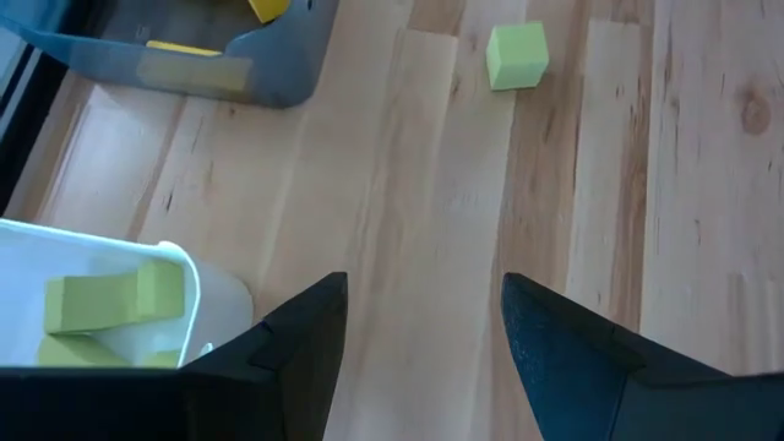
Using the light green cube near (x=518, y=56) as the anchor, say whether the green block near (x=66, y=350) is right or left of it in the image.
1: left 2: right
1
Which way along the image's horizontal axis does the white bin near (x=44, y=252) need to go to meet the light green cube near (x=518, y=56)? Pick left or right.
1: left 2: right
2
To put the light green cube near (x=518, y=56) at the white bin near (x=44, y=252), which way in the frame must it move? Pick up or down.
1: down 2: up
1
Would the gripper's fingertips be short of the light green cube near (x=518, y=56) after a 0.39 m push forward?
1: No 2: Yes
1
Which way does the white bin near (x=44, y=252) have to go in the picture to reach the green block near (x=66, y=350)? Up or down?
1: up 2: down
2
